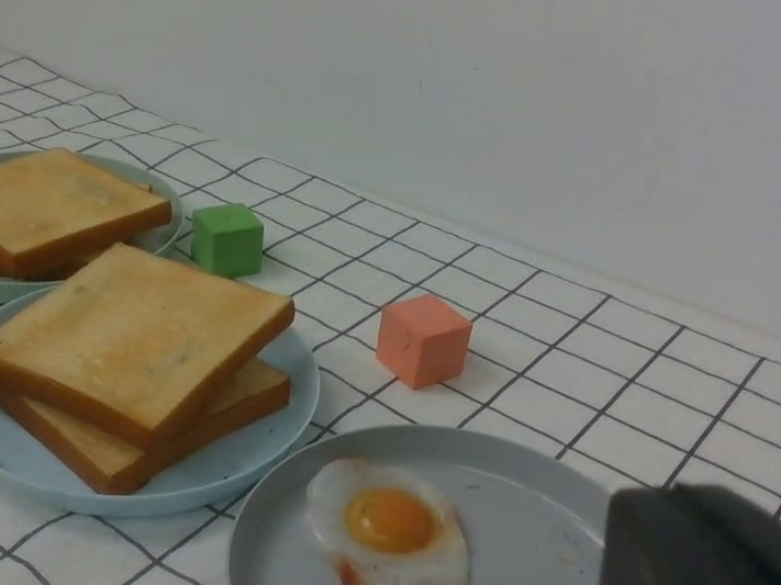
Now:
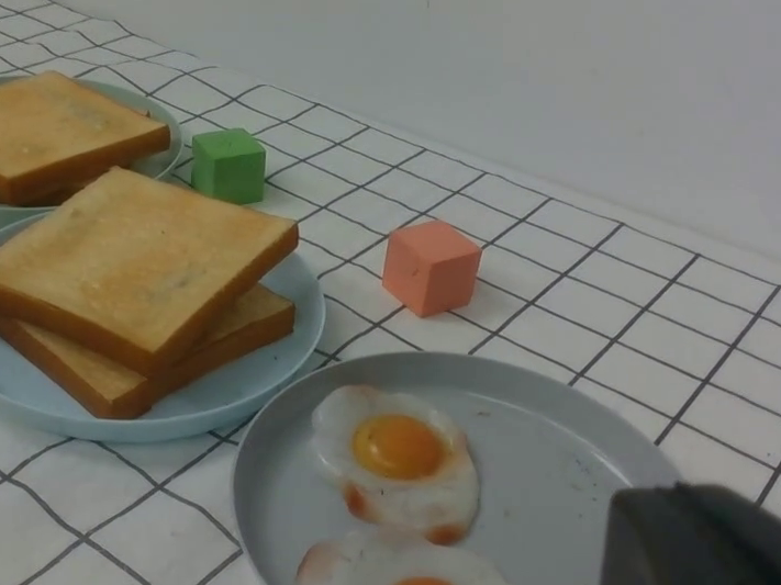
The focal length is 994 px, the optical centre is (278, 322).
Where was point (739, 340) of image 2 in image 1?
[723, 412]
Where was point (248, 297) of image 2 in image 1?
[246, 371]
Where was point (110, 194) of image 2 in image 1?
[113, 270]
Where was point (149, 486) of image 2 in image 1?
[147, 561]
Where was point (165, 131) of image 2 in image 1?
[166, 206]
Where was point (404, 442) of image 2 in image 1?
[396, 516]
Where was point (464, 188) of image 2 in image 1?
[456, 260]
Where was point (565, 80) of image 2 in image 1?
[552, 157]
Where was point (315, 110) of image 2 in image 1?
[312, 182]
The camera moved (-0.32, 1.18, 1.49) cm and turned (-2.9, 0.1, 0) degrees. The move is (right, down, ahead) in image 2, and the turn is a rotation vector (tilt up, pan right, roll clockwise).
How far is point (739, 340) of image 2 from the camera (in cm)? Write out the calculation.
Match in image 1: (723, 412)
Lens distortion: small
Corrected for the turn = (723, 412) rotated by (2.9, -0.1, 0) degrees = (719, 361)
Shift in y = 361 − 340 = 21 px
Pixels from centre = 361 − 322 = 39 px
Depth = (focal length × move down − pixels from centre × move ahead) ÷ shift = (994 × 1.18 − 39 × 1.49) ÷ 21 = (1172.92 − 58.11) ÷ 21 = 1114.81 ÷ 21 = 53.1 cm
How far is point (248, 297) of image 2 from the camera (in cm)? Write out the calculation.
Match in image 1: (246, 371)
Lens distortion: small
Corrected for the turn = (246, 371) rotated by (2.9, -0.1, 0) degrees = (244, 321)
Shift in y = 321 − 297 = 24 px
Pixels from centre = 321 − 322 = -1 px
Depth = (focal length × move down − pixels from centre × move ahead) ÷ shift = (994 × 1.18 − (-1) × 1.49) ÷ 24 = (1172.92 − (-1.49)) ÷ 24 = 1174.41 ÷ 24 = 48.9 cm
